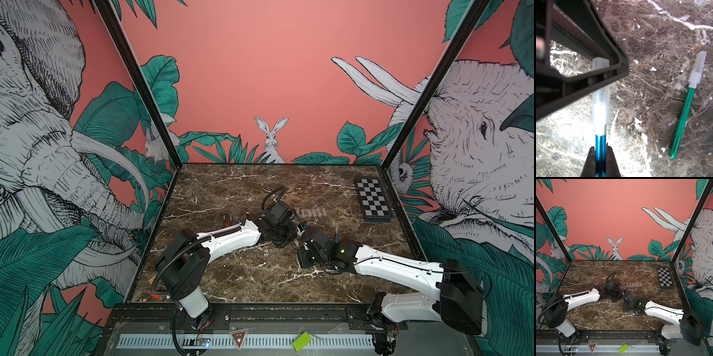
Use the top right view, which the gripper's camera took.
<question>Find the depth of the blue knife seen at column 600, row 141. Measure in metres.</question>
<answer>0.075m</answer>
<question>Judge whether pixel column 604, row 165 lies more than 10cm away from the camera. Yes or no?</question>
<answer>no</answer>
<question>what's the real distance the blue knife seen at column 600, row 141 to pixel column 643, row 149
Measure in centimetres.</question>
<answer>11.9cm</answer>
